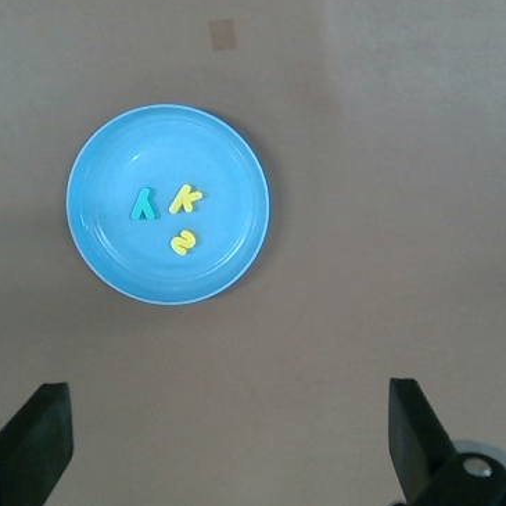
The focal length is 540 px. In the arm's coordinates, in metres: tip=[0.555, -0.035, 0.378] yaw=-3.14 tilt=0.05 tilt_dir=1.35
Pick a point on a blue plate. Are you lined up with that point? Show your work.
Blue plate: at (133, 168)
Going straight down, the gripper lands at: (260, 200)
Gap right in the image: about -0.125 m
Gap up in the image: about 0.032 m
Image right, in the arm's axes = (cos(yaw), sin(yaw)) = (cos(-3.14), sin(-3.14)) = (-1.000, -0.002)
Image up, in the arm's axes = (-sin(yaw), cos(yaw)) = (0.002, -1.000)
Move = gap right * image right + gap up * image up = -0.125 * (-1.000, -0.002) + 0.032 * (0.002, -1.000) = (0.125, -0.032) m
New position = tip + move = (0.555, -0.035) + (0.125, -0.032) = (0.680, -0.067) m
Length of the move = sqrt(0.125^2 + (-0.032)^2) = 0.129 m
Lined up (within 0.02 m)? 0.129 >= 0.02, so no
